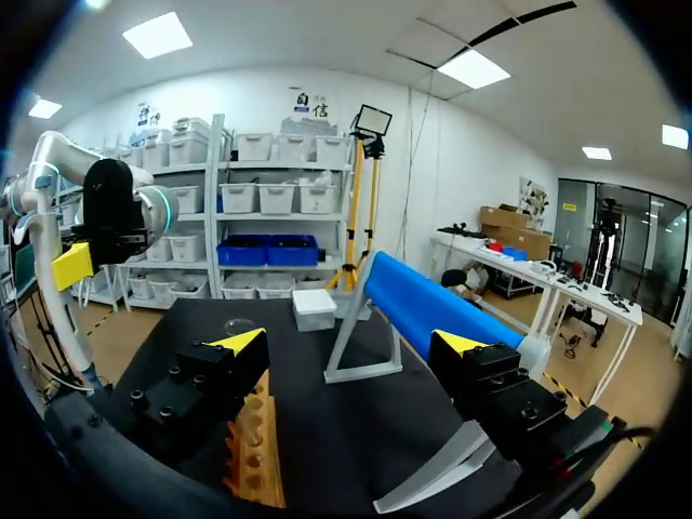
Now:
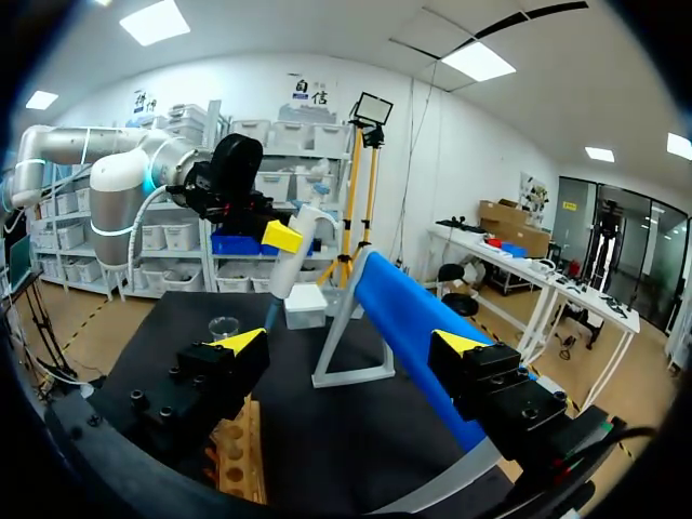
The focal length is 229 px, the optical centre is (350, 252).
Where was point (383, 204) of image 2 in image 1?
[385, 214]
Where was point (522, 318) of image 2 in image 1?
[526, 320]
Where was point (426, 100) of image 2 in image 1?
[424, 109]
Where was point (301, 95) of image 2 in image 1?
[302, 108]
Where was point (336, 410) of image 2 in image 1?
[348, 403]
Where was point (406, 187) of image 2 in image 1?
[407, 196]
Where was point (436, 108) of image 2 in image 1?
[434, 117]
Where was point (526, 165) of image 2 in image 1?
[524, 170]
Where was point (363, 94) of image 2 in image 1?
[363, 106]
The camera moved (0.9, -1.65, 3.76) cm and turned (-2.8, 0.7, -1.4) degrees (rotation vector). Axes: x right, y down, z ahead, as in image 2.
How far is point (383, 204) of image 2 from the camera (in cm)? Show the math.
Match in image 1: (385, 214)
Lens distortion: small
Without the rotation = (385, 214) rotated by (2.8, -0.7, 1.4) degrees = (384, 203)
Disparity in x = 384 - 383 = 1 px, too small to triangulate
Depth by eye ≈ 249.2 cm
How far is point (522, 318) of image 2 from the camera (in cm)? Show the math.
Match in image 1: (526, 320)
Lens distortion: too large to triangulate
Depth by eye ≈ 200.7 cm
